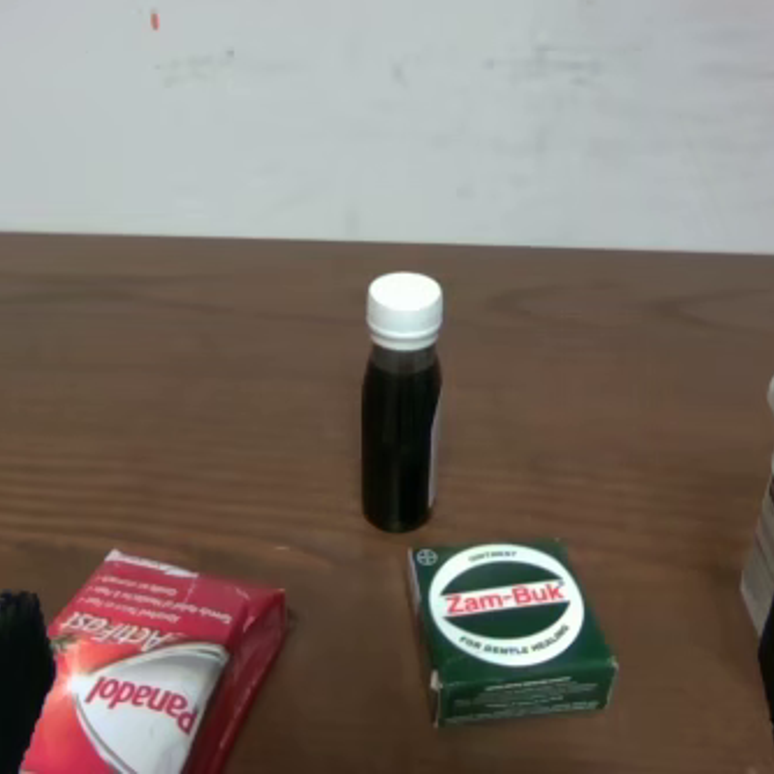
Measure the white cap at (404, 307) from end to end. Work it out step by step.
Actual size ≈ 3.0 cm
Edges: (404, 274), (404, 348)
Apparent size = 348 - 274 = 74 px
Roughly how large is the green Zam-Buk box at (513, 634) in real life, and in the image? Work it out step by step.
Actual size ≈ 6.4 cm
Edges: (504, 542), (522, 715)
Apparent size = sqrt((522 - 504)^2 + (715 - 542)^2) = 174 px
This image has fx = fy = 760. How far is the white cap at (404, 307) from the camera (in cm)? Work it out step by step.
Depth = focal length * actual size / apparent size = 760 * 3.0 / 74 = 30.8 cm
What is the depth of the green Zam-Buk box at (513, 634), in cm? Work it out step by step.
Depth = focal length * actual size / apparent size = 760 * 6.4 / 174 = 28.0 cm
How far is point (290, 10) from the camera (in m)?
0.534
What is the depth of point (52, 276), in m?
0.567
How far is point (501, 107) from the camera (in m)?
0.559
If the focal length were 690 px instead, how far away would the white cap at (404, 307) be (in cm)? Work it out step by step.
Depth = focal length * actual size / apparent size = 690 * 3.0 / 74 = 28.0 cm
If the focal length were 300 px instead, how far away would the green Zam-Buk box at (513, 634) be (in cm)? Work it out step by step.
Depth = focal length * actual size / apparent size = 300 * 6.4 / 174 = 11.0 cm
